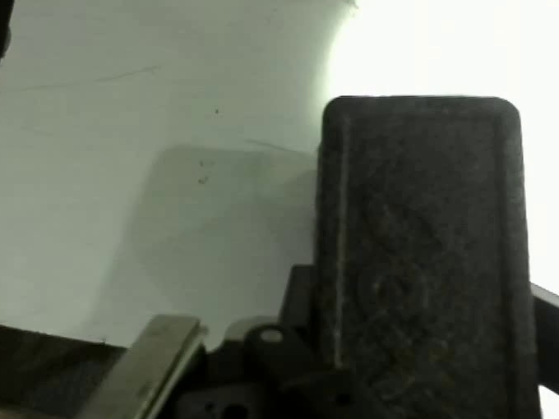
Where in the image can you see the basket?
I don't see the basket anywhere in the frame.
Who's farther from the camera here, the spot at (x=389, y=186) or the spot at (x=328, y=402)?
The spot at (x=389, y=186).
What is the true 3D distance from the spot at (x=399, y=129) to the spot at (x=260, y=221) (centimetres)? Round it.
6 centimetres.
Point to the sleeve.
There isn't a sleeve in this view.
